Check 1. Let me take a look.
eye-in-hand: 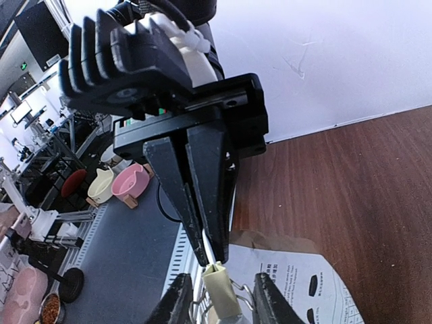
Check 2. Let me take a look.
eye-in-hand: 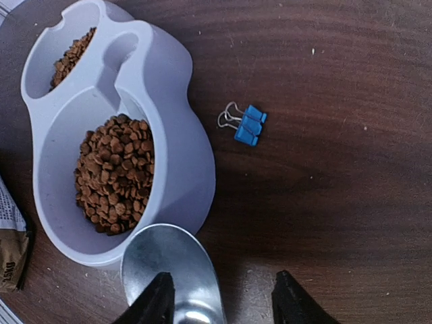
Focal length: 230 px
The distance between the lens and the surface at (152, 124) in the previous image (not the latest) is 12.9 centimetres.
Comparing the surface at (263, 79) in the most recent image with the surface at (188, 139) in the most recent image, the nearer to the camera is the surface at (188, 139) in the most recent image.
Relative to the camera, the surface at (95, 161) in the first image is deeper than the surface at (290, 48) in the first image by 287.1 centimetres.
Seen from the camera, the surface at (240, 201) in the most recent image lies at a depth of 16.3 centimetres.
